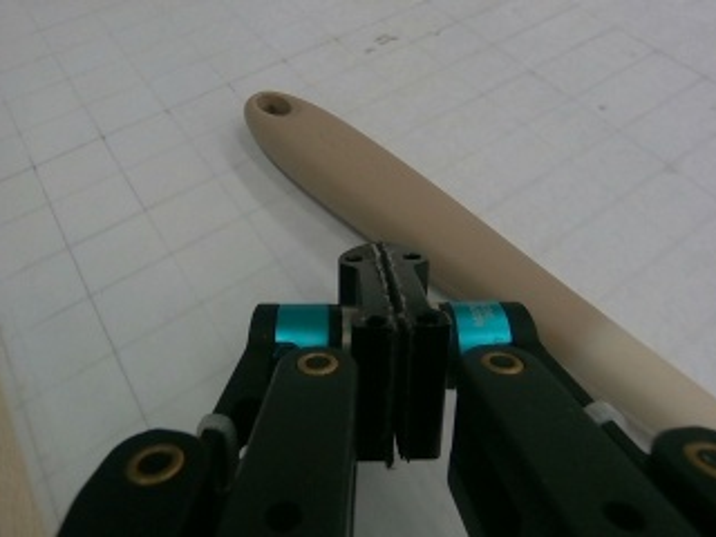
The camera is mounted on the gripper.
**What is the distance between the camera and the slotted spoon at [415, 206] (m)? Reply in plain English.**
The z-distance from the camera to the slotted spoon at [415, 206] is 0.117 meters.

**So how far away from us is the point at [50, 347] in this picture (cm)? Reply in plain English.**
The estimated depth of the point at [50, 347] from the camera is 11.9 centimeters.

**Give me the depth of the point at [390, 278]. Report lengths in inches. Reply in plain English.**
The distance between the lens and the point at [390, 278] is 3.4 inches.

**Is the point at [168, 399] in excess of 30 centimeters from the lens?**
No.

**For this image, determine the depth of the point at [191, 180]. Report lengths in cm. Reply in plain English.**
Looking through the camera, the point at [191, 180] is about 15.0 centimeters away.

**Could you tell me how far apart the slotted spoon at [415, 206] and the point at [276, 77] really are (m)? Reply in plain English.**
The distance separating the slotted spoon at [415, 206] and the point at [276, 77] is roughly 0.094 meters.

